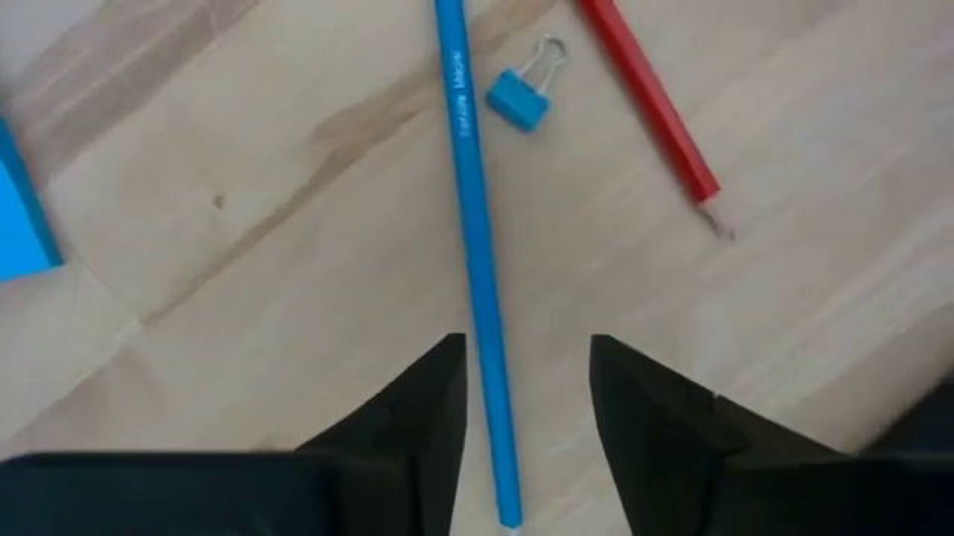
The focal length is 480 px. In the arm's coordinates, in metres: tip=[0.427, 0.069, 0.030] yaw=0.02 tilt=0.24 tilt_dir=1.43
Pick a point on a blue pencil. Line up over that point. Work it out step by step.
Blue pencil: at (474, 253)
Spot straight below the gripper: (511, 319)
Gap right in the picture ≈ -0.012 m
Gap up in the picture ≈ 0.020 m
Picture right, in the arm's axes = (cos(yaw), sin(yaw)) = (cos(0.02), sin(0.02)) = (1.000, 0.020)
Picture up, in the arm's axes = (-sin(yaw), cos(yaw)) = (-0.020, 1.000)
Move = gap right × picture right + gap up × picture up = -0.012 × (1.000, 0.020) + 0.020 × (-0.020, 1.000) = (-0.012, 0.020) m
Goal = tip + move = (0.427, 0.069) + (-0.012, 0.020) = (0.415, 0.089) m
Length of the move = √((-0.012)² + 0.020²) = 0.023 m
Lined up before the move (within 0.02 m)? 0.023 ≥ 0.02, so no
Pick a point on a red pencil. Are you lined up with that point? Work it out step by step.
Red pencil: at (652, 110)
Spot straight below the gripper: (511, 319)
Gap right in the picture ≈ 0.037 m
Gap up in the picture ≈ 0.059 m
Picture right, in the arm's axes = (cos(yaw), sin(yaw)) = (cos(0.02), sin(0.02)) = (1.000, 0.020)
Picture up, in the arm's axes = (-sin(yaw), cos(yaw)) = (-0.020, 1.000)
Move = gap right × picture right + gap up × picture up = 0.037 × (1.000, 0.020) + 0.059 × (-0.020, 1.000) = (0.036, 0.060) m
Goal = tip + move = (0.427, 0.069) + (0.036, 0.060) = (0.463, 0.129) m
Length of the move = √(0.036² + 0.060²) = 0.070 m
Lined up (within 0.02 m)? 0.070 ≥ 0.02, so no
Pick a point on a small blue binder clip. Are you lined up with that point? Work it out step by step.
Small blue binder clip: at (520, 93)
Spot straight below the gripper: (511, 319)
Gap right in the picture ≈ 0.001 m
Gap up in the picture ≈ 0.063 m
Picture right, in the arm's axes = (cos(yaw), sin(yaw)) = (cos(0.02), sin(0.02)) = (1.000, 0.020)
Picture up, in the arm's axes = (-sin(yaw), cos(yaw)) = (-0.020, 1.000)
Move = gap right × picture right + gap up × picture up = 0.001 × (1.000, 0.020) + 0.063 × (-0.020, 1.000) = (0.000, 0.063) m
Goal = tip + move = (0.427, 0.069) + (0.000, 0.063) = (0.427, 0.132) m
Length of the move = √(0.000² + 0.063²) = 0.063 m
Lined up (within 0.02 m)? 0.063 ≥ 0.02, so no
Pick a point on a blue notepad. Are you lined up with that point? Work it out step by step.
Blue notepad: at (18, 210)
Spot straight below the gripper: (511, 319)
Gap right in the picture ≈ -0.131 m
Gap up in the picture ≈ 0.032 m
Picture right, in the arm's axes = (cos(yaw), sin(yaw)) = (cos(0.02), sin(0.02)) = (1.000, 0.020)
Picture up, in the arm's axes = (-sin(yaw), cos(yaw)) = (-0.020, 1.000)
Move = gap right × picture right + gap up × picture up = -0.131 × (1.000, 0.020) + 0.032 × (-0.020, 1.000) = (-0.132, 0.029) m
Goal = tip + move = (0.427, 0.069) + (-0.132, 0.029) = (0.295, 0.098) m
Length of the move = √((-0.132)² + 0.029²) = 0.135 m
Lined up (within 0.02 m)? 0.135 ≥ 0.02, so no
